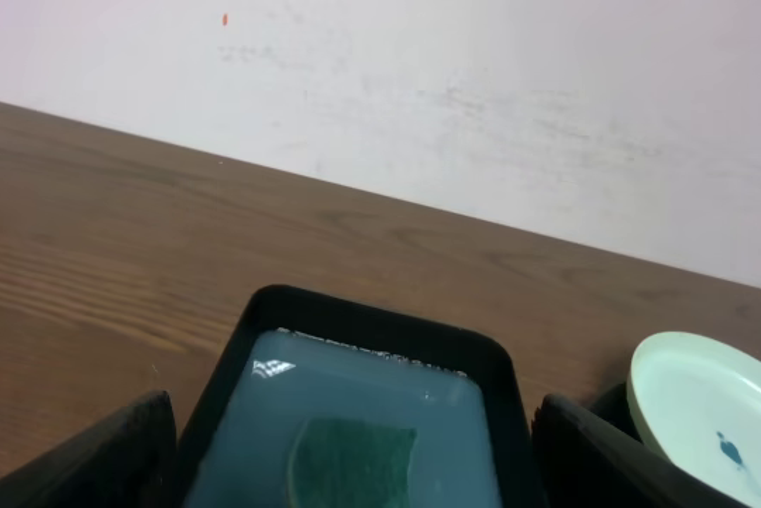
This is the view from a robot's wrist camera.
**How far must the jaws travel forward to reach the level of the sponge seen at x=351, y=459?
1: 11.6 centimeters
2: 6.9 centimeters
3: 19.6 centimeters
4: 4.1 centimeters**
1

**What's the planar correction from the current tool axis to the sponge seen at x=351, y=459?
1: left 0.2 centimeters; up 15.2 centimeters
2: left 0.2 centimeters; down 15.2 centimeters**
2

